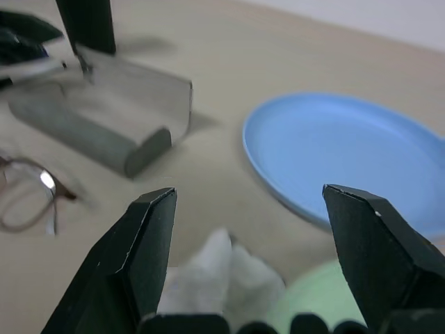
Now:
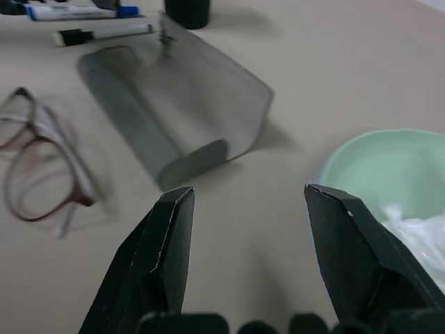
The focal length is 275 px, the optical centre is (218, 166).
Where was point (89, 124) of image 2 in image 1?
[41, 149]
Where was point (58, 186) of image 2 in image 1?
[33, 201]
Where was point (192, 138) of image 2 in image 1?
[137, 138]
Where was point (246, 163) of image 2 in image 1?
[187, 142]
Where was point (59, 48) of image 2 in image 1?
out of view
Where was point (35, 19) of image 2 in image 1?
out of view
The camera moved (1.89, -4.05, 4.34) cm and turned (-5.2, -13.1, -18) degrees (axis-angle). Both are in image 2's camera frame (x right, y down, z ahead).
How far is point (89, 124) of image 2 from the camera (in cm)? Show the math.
Match in image 1: (41, 149)
Lens distortion: small
Corrected for the turn = (41, 149) rotated by (5.2, 13.1, 18) degrees = (133, 87)
Shift in x = 133 - 89 = 44 px
Pixels from centre = 133 - 218 = -85 px
Depth = (focal length · move right - pixels from centre · move ahead) / shift = (275 · 1.89 - (-85) · 4.34) / 44 = (519.75 - (-368.9)) / 44 = 888.65 / 44 = 20.2 cm
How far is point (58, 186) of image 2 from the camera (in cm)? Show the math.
Match in image 1: (33, 201)
Lens distortion: small
Corrected for the turn = (33, 201) rotated by (5.2, 13.1, 18) degrees = (115, 131)
Shift in x = 115 - 58 = 57 px
Pixels from centre = 115 - 218 = -103 px
Depth = (focal length · move right - pixels from centre · move ahead) / shift = (275 · 1.89 - (-103) · 4.34) / 57 = (519.75 - (-447.02)) / 57 = 966.77 / 57 = 17.0 cm
